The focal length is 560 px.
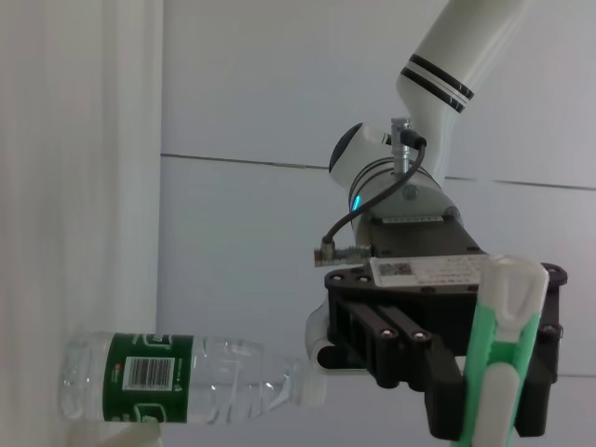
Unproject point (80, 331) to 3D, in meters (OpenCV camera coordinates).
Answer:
(-0.163, 0.078, 0.415)

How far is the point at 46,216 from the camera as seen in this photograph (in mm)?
322

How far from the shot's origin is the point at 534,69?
0.822 meters

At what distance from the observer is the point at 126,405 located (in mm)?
369

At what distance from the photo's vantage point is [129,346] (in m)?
0.380

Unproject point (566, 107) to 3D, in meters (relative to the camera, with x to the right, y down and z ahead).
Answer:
(0.390, -0.175, 0.848)

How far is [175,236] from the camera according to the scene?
2.856 feet

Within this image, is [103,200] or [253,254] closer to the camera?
[103,200]

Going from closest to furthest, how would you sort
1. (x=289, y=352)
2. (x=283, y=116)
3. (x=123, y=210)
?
(x=123, y=210) → (x=283, y=116) → (x=289, y=352)

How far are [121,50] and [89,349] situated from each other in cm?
26.4

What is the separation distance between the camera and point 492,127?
0.846 meters

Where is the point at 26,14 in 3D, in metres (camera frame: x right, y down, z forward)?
(-0.134, -0.101, 0.274)

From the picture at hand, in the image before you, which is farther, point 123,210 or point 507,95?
point 507,95

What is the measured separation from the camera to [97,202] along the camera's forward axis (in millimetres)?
442

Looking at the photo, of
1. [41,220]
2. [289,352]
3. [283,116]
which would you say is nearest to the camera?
[41,220]

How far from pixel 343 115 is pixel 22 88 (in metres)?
0.589

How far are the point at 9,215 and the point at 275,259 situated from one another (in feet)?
2.081

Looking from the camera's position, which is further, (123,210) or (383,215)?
(123,210)

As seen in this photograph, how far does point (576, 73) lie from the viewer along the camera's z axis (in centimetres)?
83.3

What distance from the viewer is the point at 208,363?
0.383m

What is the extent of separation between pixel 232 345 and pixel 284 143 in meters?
0.479

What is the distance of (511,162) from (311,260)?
34.3 cm

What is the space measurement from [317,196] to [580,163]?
409 mm
